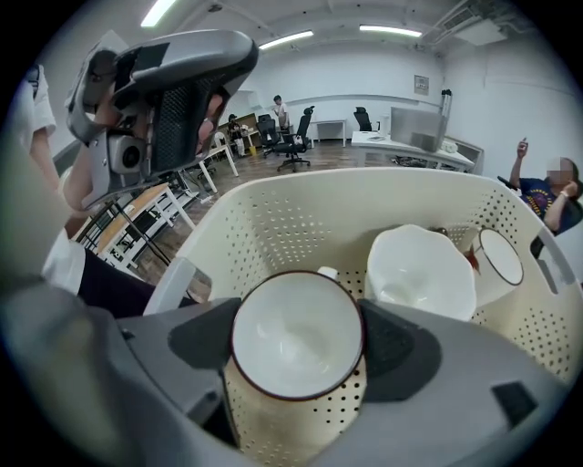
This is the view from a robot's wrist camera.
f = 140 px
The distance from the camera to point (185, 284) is 66 mm.
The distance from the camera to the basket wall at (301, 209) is 141 mm.
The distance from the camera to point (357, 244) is 159 mm.
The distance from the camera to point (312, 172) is 119 mm.
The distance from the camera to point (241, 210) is 130 mm.
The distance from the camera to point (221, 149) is 2291 mm.
